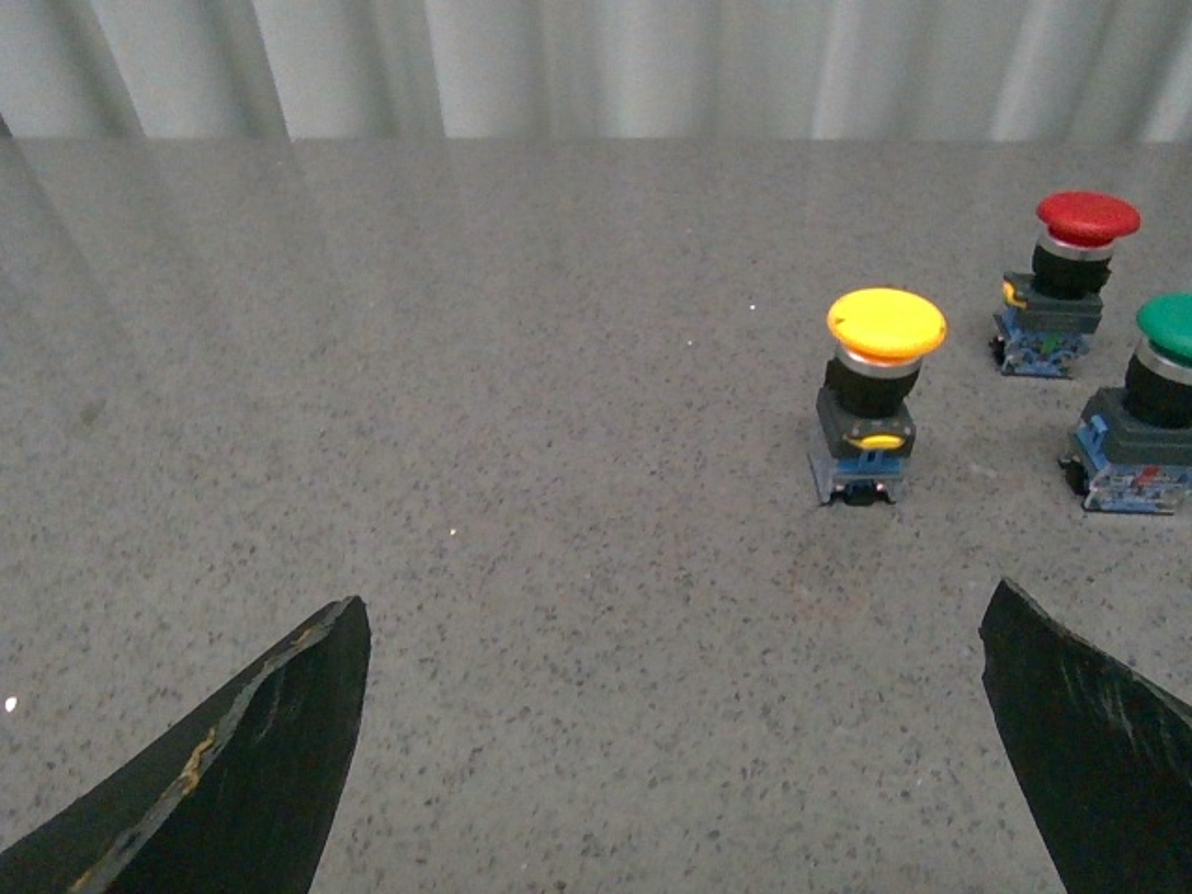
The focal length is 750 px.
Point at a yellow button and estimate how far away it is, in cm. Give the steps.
Position in the image: (883, 325)
Opposite edges: (827, 325), (945, 325)
Span in the image = 945 − 827 = 118 px
Physical span ≈ 3.8 cm
Distance = focal length × physical span ÷ span in the image = 750 × 3.8 ÷ 118 = 24.2 cm
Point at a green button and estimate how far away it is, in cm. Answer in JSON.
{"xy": [1164, 317], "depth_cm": 24.2}
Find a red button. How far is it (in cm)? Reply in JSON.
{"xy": [1083, 218], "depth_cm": 30.3}
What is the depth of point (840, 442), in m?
0.266
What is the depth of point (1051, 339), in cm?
33.3
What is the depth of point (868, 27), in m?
0.559
